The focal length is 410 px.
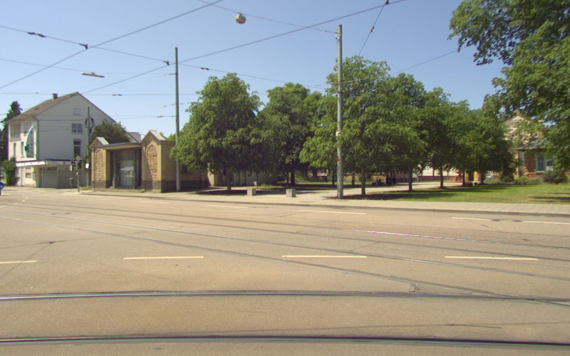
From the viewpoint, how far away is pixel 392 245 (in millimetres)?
9526

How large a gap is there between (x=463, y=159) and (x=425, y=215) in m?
24.2

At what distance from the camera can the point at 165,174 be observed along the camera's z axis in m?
35.6

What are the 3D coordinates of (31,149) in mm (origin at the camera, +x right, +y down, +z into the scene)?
(-36286, -3999, 57065)

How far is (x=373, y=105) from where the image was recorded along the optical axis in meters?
25.1

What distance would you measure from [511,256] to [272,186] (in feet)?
136

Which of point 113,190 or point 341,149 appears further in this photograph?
point 113,190

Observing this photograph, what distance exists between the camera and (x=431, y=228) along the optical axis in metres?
12.4

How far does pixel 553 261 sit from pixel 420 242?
2.86m

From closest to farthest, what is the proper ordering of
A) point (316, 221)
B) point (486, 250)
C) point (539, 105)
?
point (486, 250)
point (316, 221)
point (539, 105)

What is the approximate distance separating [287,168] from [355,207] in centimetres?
1805

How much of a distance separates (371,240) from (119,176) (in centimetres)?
3532

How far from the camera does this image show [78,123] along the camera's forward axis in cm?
6086

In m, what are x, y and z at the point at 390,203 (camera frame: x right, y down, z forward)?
(6.04, 1.45, 24.44)

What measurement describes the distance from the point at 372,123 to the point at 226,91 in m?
12.7

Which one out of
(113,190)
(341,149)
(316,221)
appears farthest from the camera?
(113,190)

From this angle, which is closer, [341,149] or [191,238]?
[191,238]

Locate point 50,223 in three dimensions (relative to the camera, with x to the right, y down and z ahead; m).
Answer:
(-8.52, 1.61, 14.60)

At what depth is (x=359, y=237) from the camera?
10889 millimetres

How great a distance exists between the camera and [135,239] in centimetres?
1061

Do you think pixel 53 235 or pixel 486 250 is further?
pixel 53 235

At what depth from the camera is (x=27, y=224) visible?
14.2 m

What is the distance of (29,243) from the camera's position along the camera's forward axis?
9.66m
